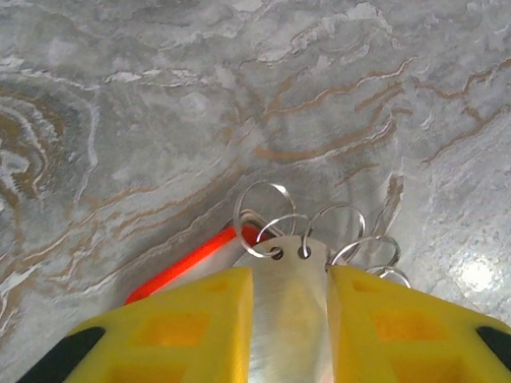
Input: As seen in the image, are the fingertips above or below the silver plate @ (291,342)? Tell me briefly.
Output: The fingertips appear above the silver plate @ (291,342) in the image.
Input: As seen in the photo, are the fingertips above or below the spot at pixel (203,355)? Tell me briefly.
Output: The fingertips appear above the spot at pixel (203,355) in the photo.
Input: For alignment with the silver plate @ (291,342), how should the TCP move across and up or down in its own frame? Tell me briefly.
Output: Shift 0.1 centimetres to the right and 3.1 centimetres down.
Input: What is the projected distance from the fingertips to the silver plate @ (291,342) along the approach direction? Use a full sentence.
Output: To be level with the silver plate @ (291,342), the gripper must still advance 1.0 centimetres.
